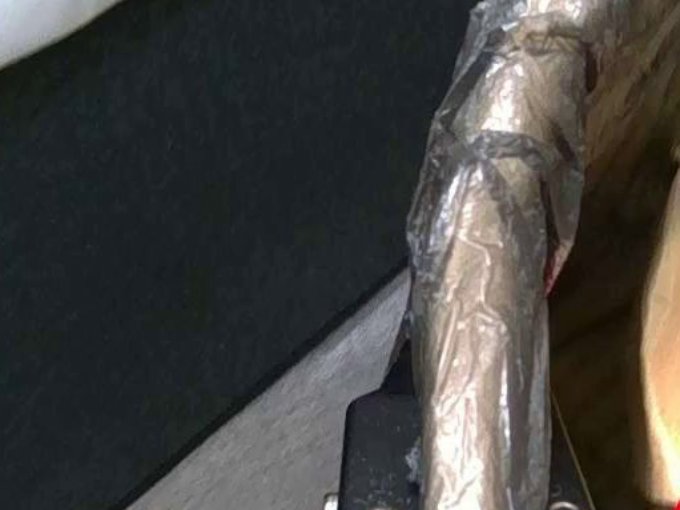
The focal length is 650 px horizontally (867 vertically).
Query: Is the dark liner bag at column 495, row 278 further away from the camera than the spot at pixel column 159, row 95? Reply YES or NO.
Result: NO
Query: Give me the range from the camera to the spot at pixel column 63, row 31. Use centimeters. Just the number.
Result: 18.1
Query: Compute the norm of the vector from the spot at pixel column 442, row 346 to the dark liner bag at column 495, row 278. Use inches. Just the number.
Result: 0.5
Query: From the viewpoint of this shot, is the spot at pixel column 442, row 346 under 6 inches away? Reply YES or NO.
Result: YES
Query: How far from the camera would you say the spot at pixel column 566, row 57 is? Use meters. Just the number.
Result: 0.117
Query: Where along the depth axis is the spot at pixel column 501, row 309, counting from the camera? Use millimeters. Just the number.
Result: 97
